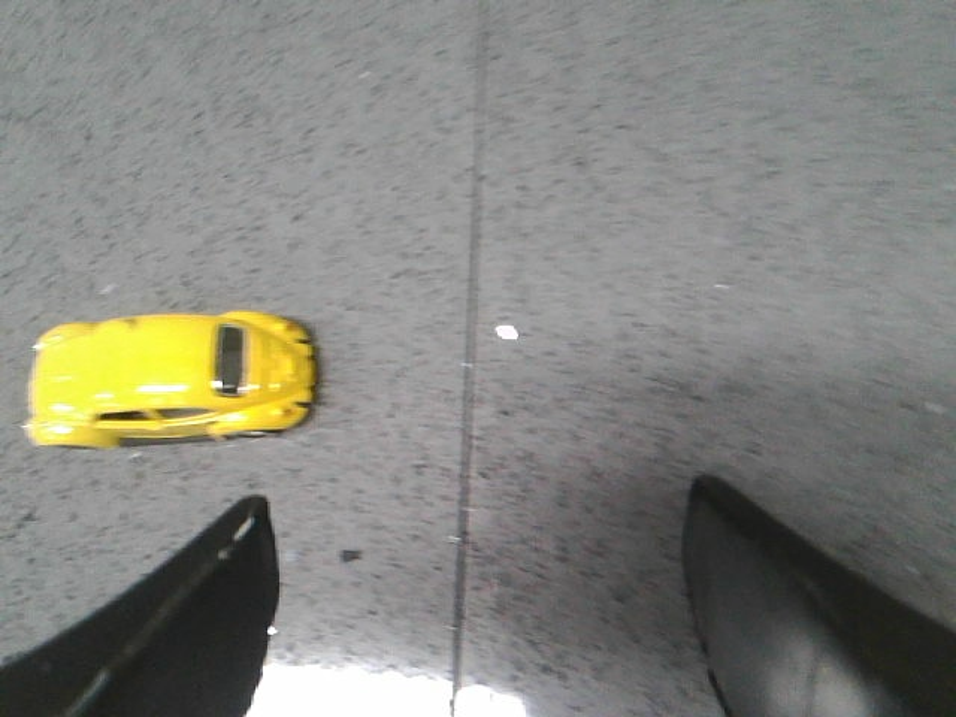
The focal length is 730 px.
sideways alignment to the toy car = left by 11.4 cm
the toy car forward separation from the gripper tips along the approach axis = 13.7 cm
